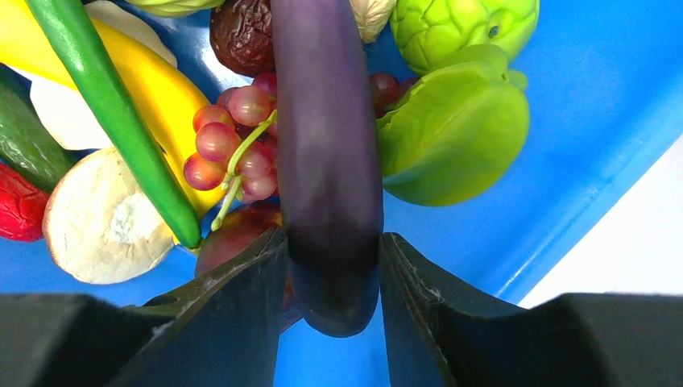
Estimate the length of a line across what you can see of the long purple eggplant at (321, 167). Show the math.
Real span: about 4.3 cm
Edges: (278, 171), (379, 162)
Span in pixels = sqrt((379 - 278)^2 + (171 - 162)^2) = 101 px
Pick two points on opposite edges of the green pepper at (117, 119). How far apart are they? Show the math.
Real span: about 1.5 cm
Edges: (103, 128), (135, 109)
Span in pixels = sqrt((135 - 103)^2 + (128 - 109)^2) = 37 px
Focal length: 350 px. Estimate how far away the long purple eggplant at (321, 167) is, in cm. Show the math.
Depth = focal length * real span / span in pixels = 350 * 4.3 / 101 = 14.9 cm
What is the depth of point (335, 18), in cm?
13.6
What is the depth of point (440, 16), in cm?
15.3
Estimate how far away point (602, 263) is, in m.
0.299
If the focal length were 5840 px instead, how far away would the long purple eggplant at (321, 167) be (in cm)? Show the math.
Depth = focal length * real span / span in pixels = 5840 * 4.3 / 101 = 248.6 cm
